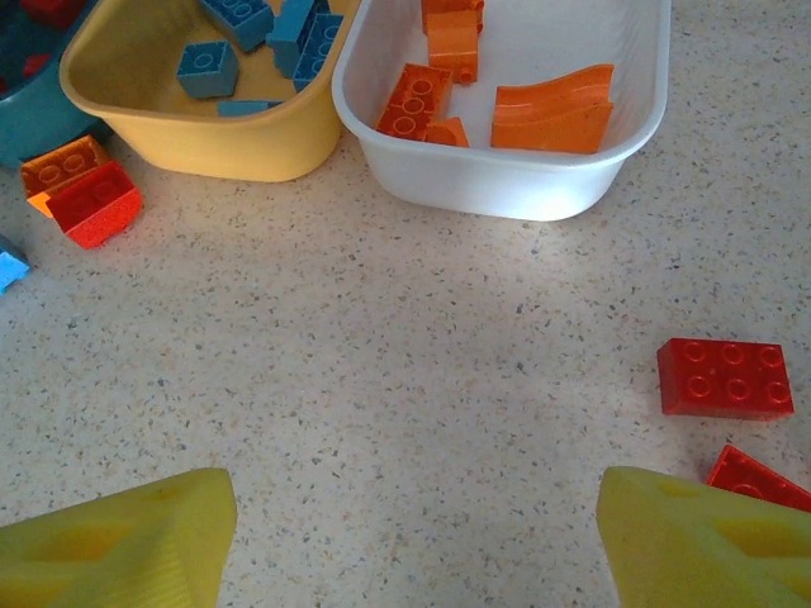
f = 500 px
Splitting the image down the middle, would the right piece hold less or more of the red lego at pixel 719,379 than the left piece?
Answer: More
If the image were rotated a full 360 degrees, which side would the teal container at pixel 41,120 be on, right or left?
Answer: Left
